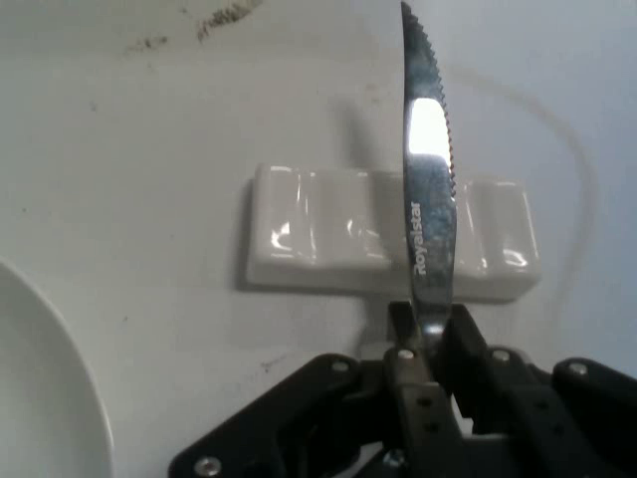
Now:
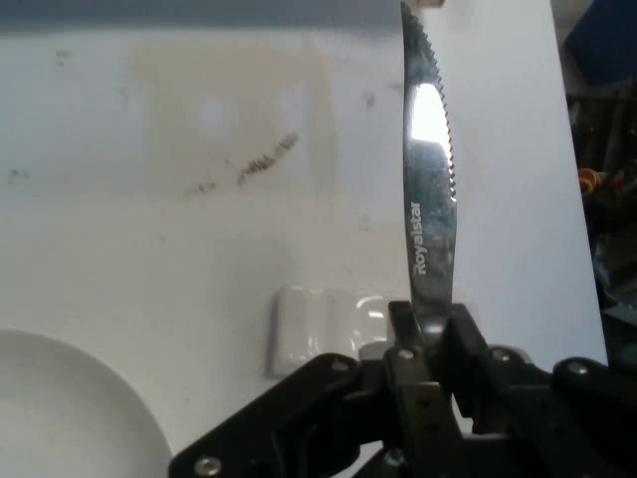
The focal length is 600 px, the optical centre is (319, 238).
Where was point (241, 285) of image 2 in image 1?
[202, 168]
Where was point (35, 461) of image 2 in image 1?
out of view
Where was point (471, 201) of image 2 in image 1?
[508, 69]
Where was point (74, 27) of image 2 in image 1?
out of view
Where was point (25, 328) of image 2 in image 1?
out of view
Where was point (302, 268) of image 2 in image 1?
[285, 148]
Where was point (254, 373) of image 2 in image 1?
[220, 283]
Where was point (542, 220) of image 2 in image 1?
[600, 94]
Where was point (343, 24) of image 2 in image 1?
out of view
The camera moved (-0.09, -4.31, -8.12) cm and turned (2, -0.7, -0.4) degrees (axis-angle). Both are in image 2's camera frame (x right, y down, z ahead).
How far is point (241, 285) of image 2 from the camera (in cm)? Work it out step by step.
Same point in image 1: (202, 168)
Lens distortion: small
With the camera's turn undone = (202, 168) rotated by (-2, 0.7, 0.4) degrees = (210, 189)
Shift in y = 189 - 285 = -96 px
Pixels from centre = 189 - 238 = -49 px
Depth = (focal length * move down - pixels from centre * move ahead) / shift = (600 * (-4.31) - (-49) * (-8.12)) / (-96) = (-2586 - 397.88) / (-96) = -2983.88 / (-96) = 31.1 cm
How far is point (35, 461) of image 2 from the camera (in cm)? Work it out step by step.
Same point in image 1: out of view, so can't triangulate
Depth ≈ 26.3 cm
